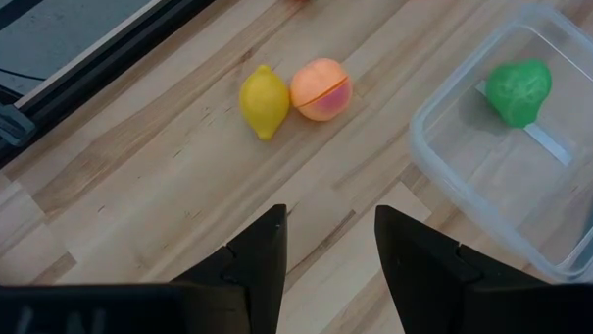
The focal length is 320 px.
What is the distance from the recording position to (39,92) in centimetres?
27.8

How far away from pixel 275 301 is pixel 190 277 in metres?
0.03

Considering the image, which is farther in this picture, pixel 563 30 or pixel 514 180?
pixel 514 180

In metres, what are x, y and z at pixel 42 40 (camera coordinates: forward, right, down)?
(1.146, -0.908, -0.451)

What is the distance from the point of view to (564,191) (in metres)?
0.29

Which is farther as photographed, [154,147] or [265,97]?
[154,147]

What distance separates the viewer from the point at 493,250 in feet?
0.93

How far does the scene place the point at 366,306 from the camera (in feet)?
0.89

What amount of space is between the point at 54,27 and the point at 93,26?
13.5 cm

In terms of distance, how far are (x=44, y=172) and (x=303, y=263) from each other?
0.24 m

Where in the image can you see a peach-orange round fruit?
[321,88]

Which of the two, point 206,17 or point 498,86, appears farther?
point 206,17

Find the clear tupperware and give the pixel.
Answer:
[448,179]

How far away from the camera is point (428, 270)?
0.07 meters

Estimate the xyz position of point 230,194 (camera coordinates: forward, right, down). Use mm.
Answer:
(284, -58, 25)

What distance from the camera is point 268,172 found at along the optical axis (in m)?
0.29

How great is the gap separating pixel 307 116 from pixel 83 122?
0.20 metres

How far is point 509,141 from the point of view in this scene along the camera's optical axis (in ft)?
0.99

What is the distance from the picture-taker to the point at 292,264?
27.5cm
